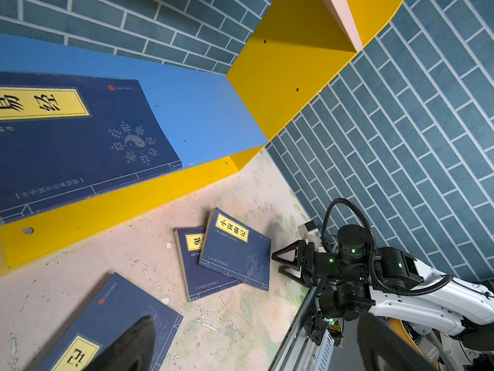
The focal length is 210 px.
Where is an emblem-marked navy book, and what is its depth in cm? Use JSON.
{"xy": [73, 141], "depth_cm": 22.1}
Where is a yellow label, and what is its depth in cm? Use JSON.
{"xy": [31, 98], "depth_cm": 20.9}
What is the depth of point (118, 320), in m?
0.295
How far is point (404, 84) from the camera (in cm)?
60.5
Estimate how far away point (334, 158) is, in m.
0.772
